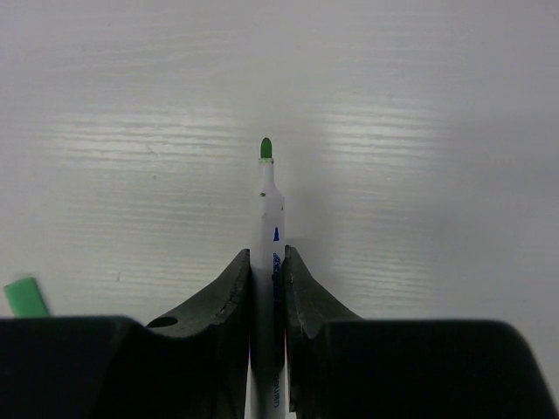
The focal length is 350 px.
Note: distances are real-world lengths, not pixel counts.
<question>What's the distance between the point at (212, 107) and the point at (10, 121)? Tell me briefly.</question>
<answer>Around 9.8 cm.</answer>
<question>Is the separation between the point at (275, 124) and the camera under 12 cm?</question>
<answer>No.</answer>
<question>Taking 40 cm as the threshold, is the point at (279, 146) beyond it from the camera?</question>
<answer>No.</answer>
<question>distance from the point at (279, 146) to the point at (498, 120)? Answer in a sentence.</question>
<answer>That's roughly 10.1 cm.</answer>
